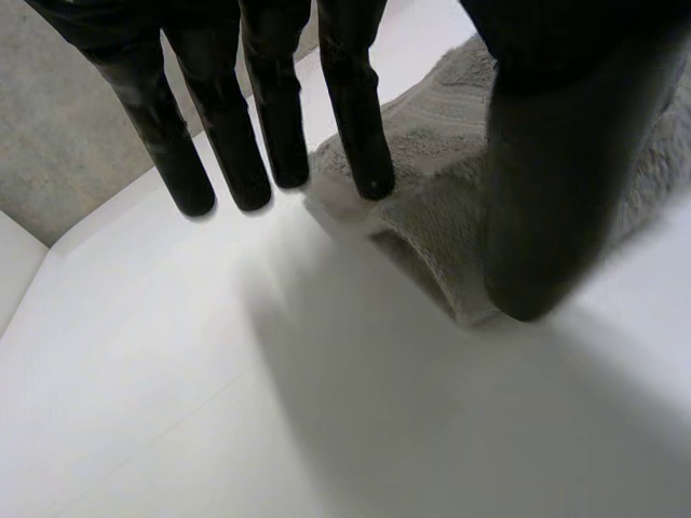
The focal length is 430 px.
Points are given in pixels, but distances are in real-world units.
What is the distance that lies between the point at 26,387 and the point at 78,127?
418mm

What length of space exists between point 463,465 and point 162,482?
113 millimetres

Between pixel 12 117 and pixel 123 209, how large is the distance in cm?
20.2

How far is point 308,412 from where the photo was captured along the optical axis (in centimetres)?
14.6

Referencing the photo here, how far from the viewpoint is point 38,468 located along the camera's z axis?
20.7 cm

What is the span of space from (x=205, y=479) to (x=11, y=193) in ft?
2.045

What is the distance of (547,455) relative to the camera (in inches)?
3.98

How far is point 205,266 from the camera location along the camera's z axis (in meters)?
0.280

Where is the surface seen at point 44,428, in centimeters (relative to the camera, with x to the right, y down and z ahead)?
(-16.9, 9.3, 23.5)

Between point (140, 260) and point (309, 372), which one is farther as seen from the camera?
point (140, 260)

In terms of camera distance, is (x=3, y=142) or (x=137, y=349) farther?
(x=3, y=142)

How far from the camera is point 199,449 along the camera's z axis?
0.521ft

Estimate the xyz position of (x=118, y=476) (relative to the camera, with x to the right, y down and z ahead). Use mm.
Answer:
(-93, 87, 171)

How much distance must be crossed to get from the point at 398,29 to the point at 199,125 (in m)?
0.320

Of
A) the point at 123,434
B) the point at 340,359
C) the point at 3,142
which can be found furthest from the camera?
the point at 3,142

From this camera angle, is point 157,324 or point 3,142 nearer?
point 157,324

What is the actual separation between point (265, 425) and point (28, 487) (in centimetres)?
14.1

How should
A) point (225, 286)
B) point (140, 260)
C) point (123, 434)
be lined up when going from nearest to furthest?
point (123, 434) < point (225, 286) < point (140, 260)

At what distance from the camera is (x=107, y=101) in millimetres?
574

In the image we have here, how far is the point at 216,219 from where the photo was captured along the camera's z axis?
333 millimetres

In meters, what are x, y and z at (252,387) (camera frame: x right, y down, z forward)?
(-0.038, 0.050, 0.169)

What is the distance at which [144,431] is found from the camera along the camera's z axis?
0.185 metres

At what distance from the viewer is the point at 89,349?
0.281m
